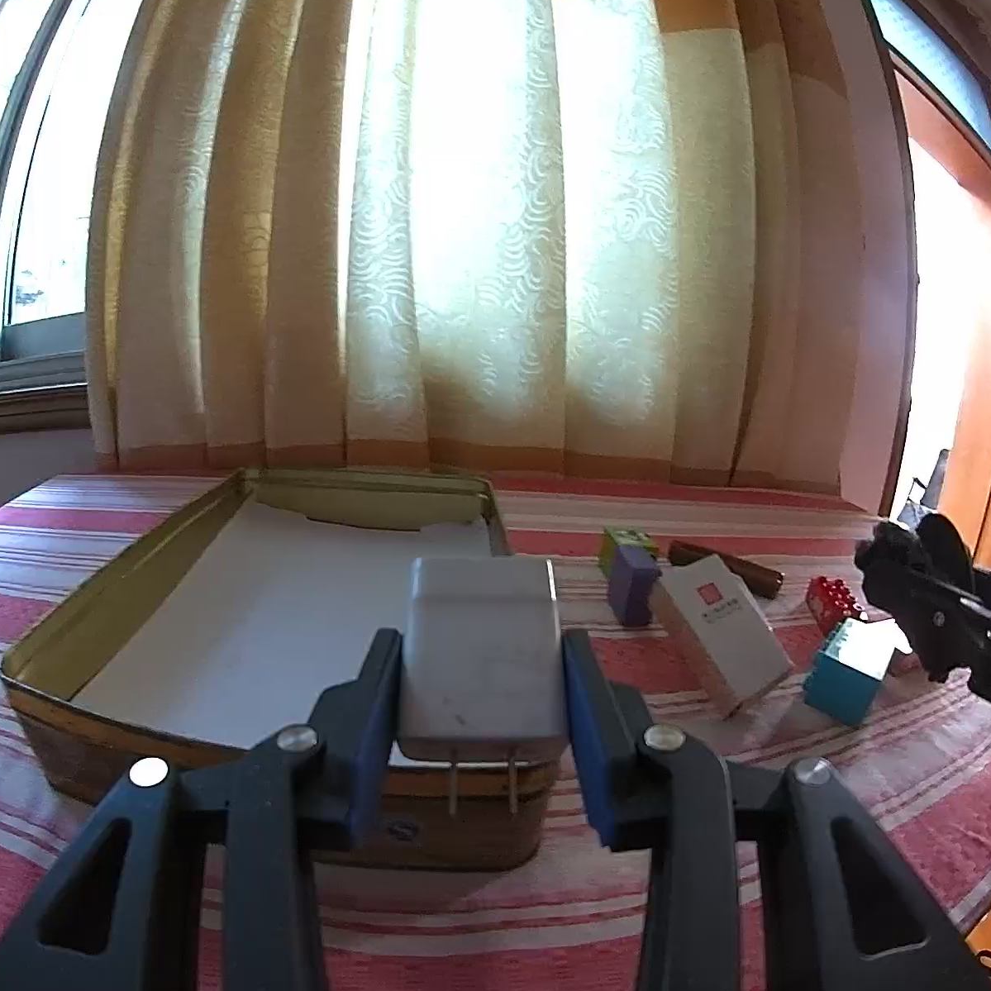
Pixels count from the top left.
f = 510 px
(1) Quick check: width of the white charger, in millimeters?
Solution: 34mm
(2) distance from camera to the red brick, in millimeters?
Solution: 291mm
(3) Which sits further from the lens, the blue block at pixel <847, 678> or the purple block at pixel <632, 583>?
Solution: The purple block
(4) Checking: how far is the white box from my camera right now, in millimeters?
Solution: 216mm
